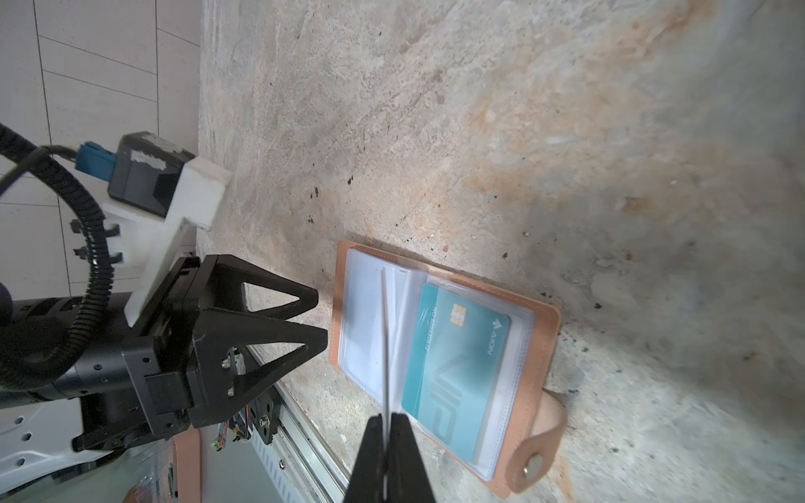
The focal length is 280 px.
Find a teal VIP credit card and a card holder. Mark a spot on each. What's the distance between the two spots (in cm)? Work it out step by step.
Teal VIP credit card: at (459, 332), depth ≈ 16.1 cm
Card holder: at (468, 371), depth ≈ 15.9 cm
Offset across the image ≈ 2.0 cm
Depth offset = 16.1 − 15.9 = 0.2 cm
Total distance = √(offset across the image² + depth offset²) = √(2.0² + 0.2²) = 2.0 cm
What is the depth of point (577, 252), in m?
0.128
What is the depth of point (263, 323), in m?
0.183
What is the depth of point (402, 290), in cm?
18.7
